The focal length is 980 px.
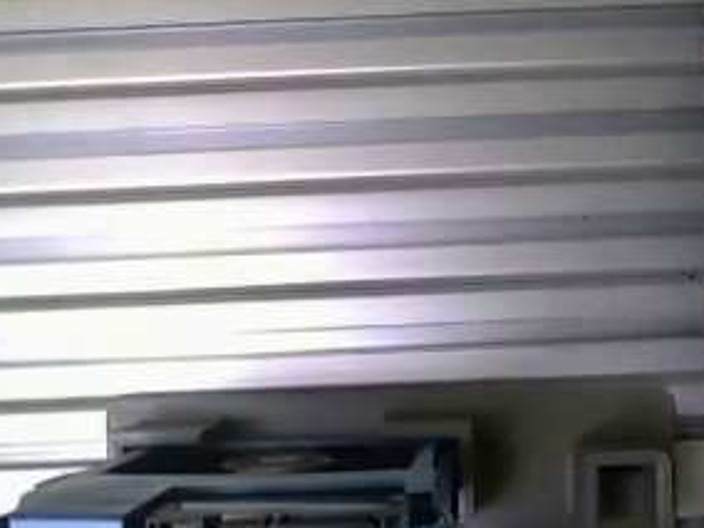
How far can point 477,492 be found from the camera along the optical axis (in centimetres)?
36.5

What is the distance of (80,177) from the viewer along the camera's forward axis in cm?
39.4

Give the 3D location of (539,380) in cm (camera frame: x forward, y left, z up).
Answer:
(36.7, -7.1, -4.4)

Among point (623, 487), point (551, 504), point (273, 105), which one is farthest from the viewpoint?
point (273, 105)

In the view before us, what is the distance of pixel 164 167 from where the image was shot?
39.1cm

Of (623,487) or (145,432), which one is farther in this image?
(145,432)

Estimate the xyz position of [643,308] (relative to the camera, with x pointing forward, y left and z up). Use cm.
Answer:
(36.6, -11.1, -1.7)

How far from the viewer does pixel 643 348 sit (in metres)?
0.365

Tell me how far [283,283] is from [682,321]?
0.504 feet

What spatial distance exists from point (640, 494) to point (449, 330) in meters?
0.094

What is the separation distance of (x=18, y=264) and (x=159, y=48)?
99 mm

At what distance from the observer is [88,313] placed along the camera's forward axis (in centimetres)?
39.1

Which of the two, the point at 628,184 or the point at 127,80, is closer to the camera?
the point at 628,184

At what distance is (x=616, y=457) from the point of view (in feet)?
1.057

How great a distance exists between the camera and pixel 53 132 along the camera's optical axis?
397mm

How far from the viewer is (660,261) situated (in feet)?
1.201

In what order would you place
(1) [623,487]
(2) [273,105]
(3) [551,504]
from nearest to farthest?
(1) [623,487] < (3) [551,504] < (2) [273,105]

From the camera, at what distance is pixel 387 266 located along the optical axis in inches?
14.89

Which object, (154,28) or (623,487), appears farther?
(154,28)

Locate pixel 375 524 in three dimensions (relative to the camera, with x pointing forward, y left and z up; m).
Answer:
(0.222, -0.005, -0.060)

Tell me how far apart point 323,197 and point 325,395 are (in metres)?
0.076

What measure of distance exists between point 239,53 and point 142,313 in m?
0.106

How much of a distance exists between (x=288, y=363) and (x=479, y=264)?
0.271 feet
